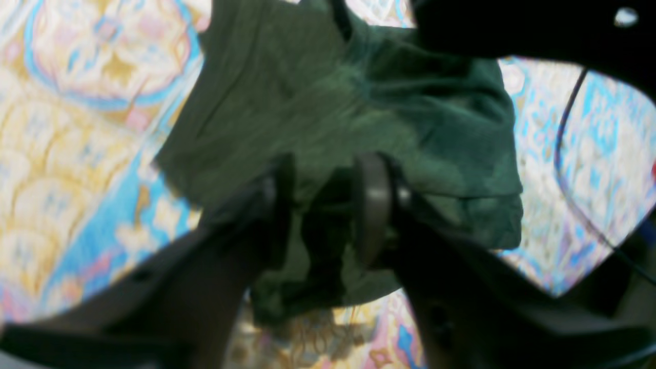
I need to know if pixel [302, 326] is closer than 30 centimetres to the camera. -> yes
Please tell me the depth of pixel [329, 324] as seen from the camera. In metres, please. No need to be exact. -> 0.18 metres
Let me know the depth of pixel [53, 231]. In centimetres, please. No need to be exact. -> 13 centimetres
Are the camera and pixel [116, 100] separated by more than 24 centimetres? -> no
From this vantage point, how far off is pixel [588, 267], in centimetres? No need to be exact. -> 30 centimetres
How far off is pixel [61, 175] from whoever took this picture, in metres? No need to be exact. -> 0.13 metres
